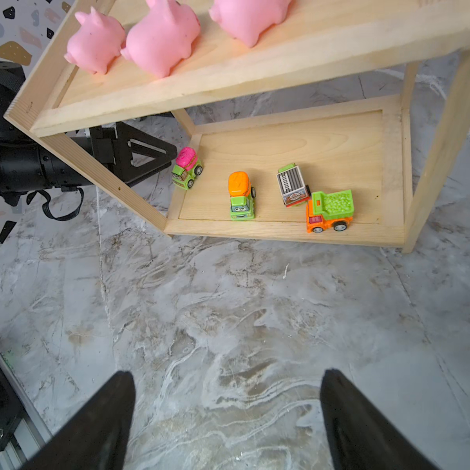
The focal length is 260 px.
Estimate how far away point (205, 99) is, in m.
0.152
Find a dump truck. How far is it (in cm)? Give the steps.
Location: (329, 208)
Endpoints: (306, 212), (353, 210)
Size in pixels = √((353 − 306)² + (212 − 210)²) = 47 px
True size ≈ 4.4 cm
Distance = focal length × true size ÷ size in pixels = 260 × 4.4 ÷ 47 = 24.3 cm
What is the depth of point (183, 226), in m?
0.364
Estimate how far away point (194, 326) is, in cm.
32.4
